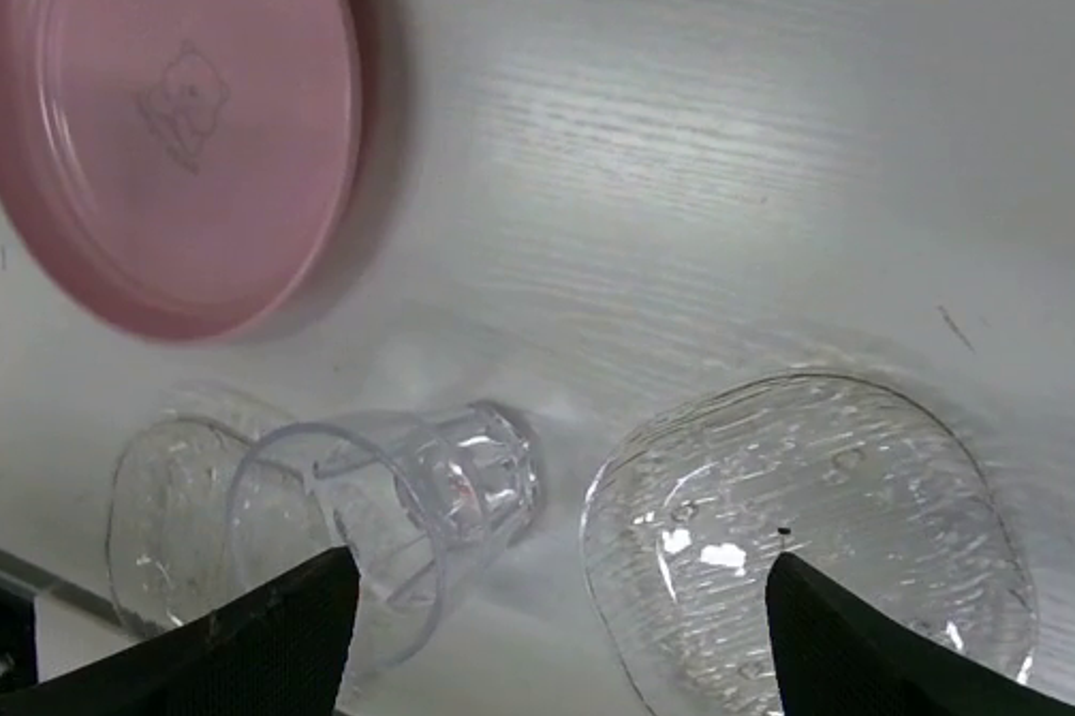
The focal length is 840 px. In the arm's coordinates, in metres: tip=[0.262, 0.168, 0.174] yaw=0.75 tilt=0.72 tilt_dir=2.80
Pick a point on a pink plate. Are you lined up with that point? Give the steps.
Pink plate: pixel (167, 97)
Spot straight below the gripper: (750, 409)
Gap right in the image ≈ -0.244 m
Gap up in the image ≈ 0.115 m
Image right, in the arm's axes = (cos(yaw), sin(yaw)) = (cos(0.75), sin(0.75)) = (0.732, 0.682)
Image up, in the arm's axes = (-sin(yaw), cos(yaw)) = (-0.682, 0.732)
Move = gap right × image right + gap up × image up = -0.244 × (0.732, 0.682) + 0.115 × (-0.682, 0.732) = (-0.257, -0.082) m
New position = tip + move = (0.262, 0.168) + (-0.257, -0.082) = (0.005, 0.086) m
Length of the move = √((-0.257)² + (-0.082)²) = 0.270 m
Lined up (within 0.02 m)? 0.270 ≥ 0.02, so no
